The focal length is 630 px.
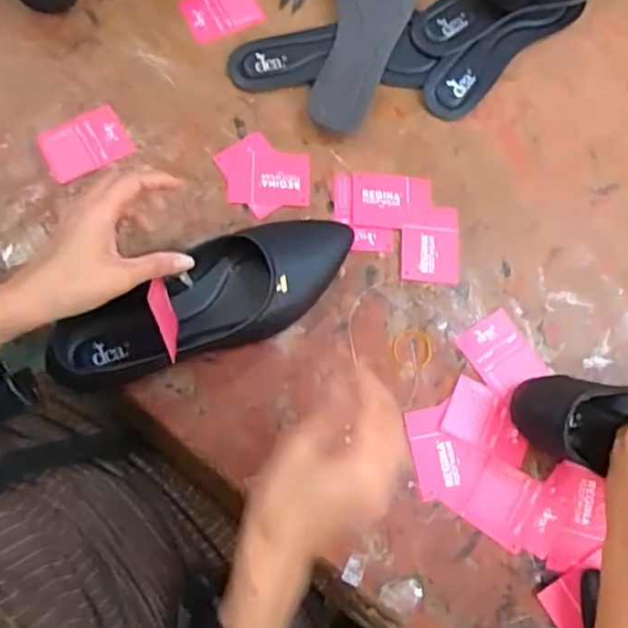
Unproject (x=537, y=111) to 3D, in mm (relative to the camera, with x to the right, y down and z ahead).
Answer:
(223, -201, 629)

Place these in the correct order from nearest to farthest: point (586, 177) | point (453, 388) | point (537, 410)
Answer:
point (537, 410) < point (453, 388) < point (586, 177)

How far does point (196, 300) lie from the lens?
544 millimetres

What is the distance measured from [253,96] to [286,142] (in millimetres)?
59

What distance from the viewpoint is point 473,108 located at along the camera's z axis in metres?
0.624

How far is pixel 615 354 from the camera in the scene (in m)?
0.562

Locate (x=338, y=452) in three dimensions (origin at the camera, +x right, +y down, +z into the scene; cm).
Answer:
(1.6, 8.8, 40.2)

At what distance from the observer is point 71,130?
0.592m

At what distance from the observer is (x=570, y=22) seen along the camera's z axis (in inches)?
25.62

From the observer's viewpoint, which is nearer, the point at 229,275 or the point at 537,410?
the point at 537,410

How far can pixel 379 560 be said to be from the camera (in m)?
0.502

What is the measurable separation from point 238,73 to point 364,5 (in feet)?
0.474

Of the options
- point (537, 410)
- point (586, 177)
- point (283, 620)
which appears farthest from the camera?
point (586, 177)

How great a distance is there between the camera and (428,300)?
22.31 inches

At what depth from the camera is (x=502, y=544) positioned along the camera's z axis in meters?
0.511

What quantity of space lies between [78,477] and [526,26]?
59.8 cm

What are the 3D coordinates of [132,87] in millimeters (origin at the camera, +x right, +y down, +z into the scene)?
(-176, -220, 613)

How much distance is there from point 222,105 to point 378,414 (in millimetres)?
352

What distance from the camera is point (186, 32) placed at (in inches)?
24.95

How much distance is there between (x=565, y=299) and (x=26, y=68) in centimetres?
55.3

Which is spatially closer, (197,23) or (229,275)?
(229,275)

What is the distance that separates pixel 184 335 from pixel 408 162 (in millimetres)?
267

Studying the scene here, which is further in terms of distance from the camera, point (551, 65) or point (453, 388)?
point (551, 65)
